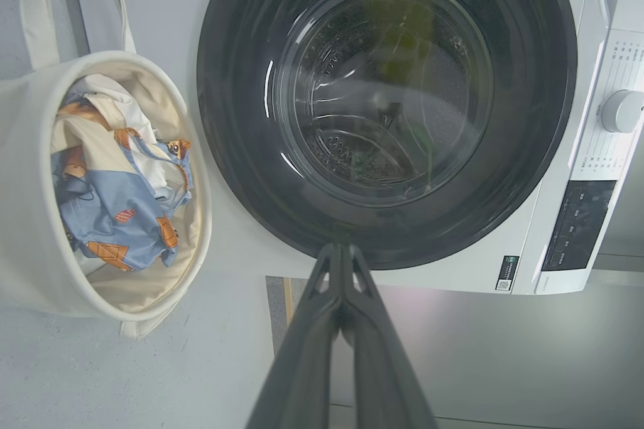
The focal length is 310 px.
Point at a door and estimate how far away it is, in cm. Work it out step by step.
Pixel: (514, 157)
Opposite edges: (206, 135), (562, 135)
Apparent size = 562 - 206 = 356 px
Actual size ≈ 48.3 cm
Distance = focal length × actual size / apparent size = 310 × 48.3 / 356 = 42.1 cm
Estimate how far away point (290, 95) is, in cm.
46.9
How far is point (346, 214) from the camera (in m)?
0.481
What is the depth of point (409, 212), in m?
0.467
